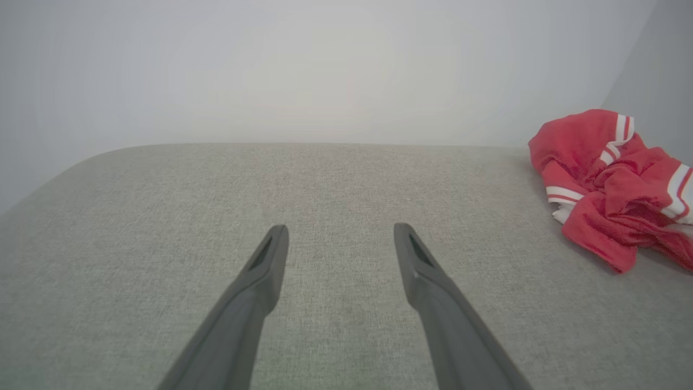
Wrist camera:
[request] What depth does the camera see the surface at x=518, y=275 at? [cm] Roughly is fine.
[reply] 20
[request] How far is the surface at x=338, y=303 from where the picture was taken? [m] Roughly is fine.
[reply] 0.18
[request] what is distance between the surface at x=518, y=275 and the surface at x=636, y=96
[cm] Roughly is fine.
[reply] 77
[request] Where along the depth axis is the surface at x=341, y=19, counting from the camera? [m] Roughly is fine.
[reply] 0.44
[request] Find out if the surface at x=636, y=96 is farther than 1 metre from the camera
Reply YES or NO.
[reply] NO
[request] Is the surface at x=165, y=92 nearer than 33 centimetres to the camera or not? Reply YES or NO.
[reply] NO
